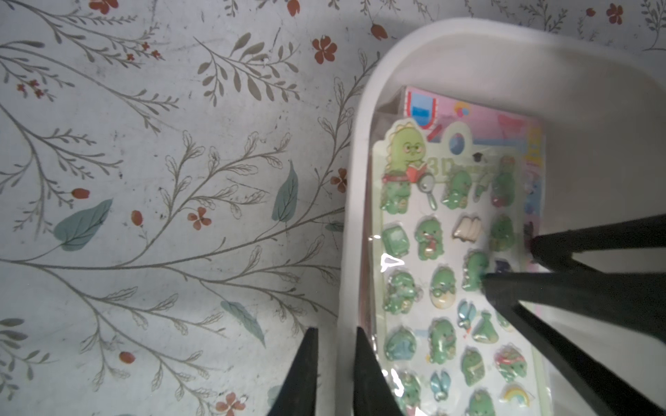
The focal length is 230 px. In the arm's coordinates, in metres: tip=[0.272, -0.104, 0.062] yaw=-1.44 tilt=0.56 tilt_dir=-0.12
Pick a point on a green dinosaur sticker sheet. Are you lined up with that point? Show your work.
Green dinosaur sticker sheet: pixel (459, 363)
Where the gripper would land: (332, 339)
Offset right in the picture ~ 0.064 m
Offset up in the picture ~ -0.021 m
Picture right, in the arm's axes = (cos(yaw), sin(yaw)) = (cos(-1.44), sin(-1.44)) = (0.130, -0.991)
Picture up, in the arm's axes = (-sin(yaw), cos(yaw)) = (0.991, 0.130)
Move = offset right * picture right + offset up * picture up = 0.064 * (0.130, -0.991) + (-0.021) * (0.991, 0.130) = (-0.012, -0.066) m
Target = tip + move = (0.272, -0.104) + (-0.012, -0.066) = (0.260, -0.170) m
Length of the move = sqrt((-0.012)**2 + (-0.066)**2) = 0.067 m
Lined up (within 0.02 m)? 0.067 >= 0.02, so no
